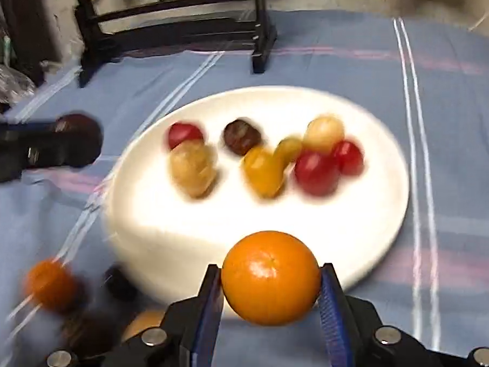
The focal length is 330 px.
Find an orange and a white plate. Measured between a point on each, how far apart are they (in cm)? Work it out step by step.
Orange: at (269, 276), depth ≈ 10.1 cm
White plate: at (164, 235), depth ≈ 26.7 cm
Gap across the image ≈ 9.1 cm
Depth gap = 26.7 - 10.1 = 16.6 cm
Straight-line distance = √(gap across the image² + depth gap²) = √(9.1² + 16.6²) = 18.9 cm
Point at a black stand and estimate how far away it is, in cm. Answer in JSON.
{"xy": [257, 35], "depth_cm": 45.9}
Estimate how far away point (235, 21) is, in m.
0.490
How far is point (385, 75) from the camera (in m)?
0.406
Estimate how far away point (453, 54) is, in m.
0.437
